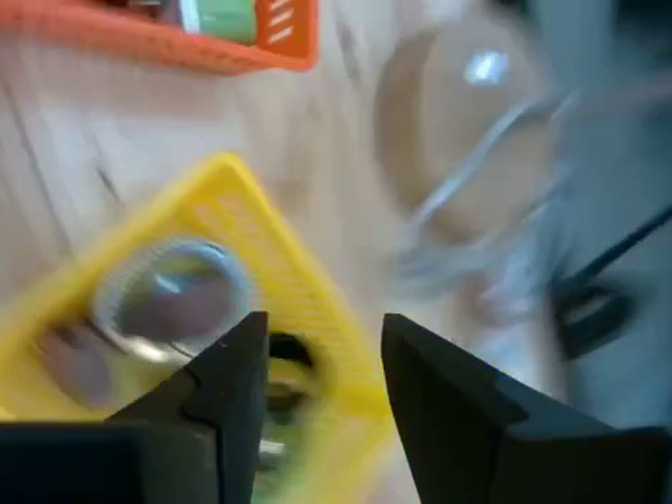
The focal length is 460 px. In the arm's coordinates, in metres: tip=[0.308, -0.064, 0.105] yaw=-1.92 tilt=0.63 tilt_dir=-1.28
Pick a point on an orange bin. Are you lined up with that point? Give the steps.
Orange bin: at (76, 21)
Where the gripper would land if lowered vertically: (205, 301)
Offset right in the image ≈ -0.048 m
Offset up in the image ≈ 0.092 m
Image right, in the arm's axes = (cos(yaw), sin(yaw)) = (cos(-1.92), sin(-1.92)) = (-0.342, -0.940)
Image up, in the arm's axes = (-sin(yaw), cos(yaw)) = (0.940, -0.342)
Move = offset right × image right + offset up × image up = -0.048 × (-0.342, -0.940) + 0.092 × (0.940, -0.342) = (0.103, 0.014) m
Goal = tip + move = (0.308, -0.064) + (0.103, 0.014) = (0.411, -0.050) m
Distance to move = √(0.103² + 0.014²) = 0.104 m
Lined up (within 0.02 m)? 0.104 ≥ 0.02, so no
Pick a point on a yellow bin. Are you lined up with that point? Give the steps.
Yellow bin: at (213, 207)
Where the gripper would land if lowered vertically: (205, 301)
Offset right in the image ≈ 0.006 m
Offset up in the image ≈ 0.038 m
Image right, in the arm's axes = (cos(yaw), sin(yaw)) = (cos(-1.92), sin(-1.92)) = (-0.342, -0.940)
Image up, in the arm's axes = (-sin(yaw), cos(yaw)) = (0.940, -0.342)
Move = offset right × image right + offset up × image up = 0.006 × (-0.342, -0.940) + 0.038 × (0.940, -0.342) = (0.034, -0.019) m
Goal = tip + move = (0.308, -0.064) + (0.034, -0.019) = (0.342, -0.083) m
Distance to move = √(0.034² + (-0.019)²) = 0.039 m
Lined up (within 0.02 m)? 0.039 ≥ 0.02, so no
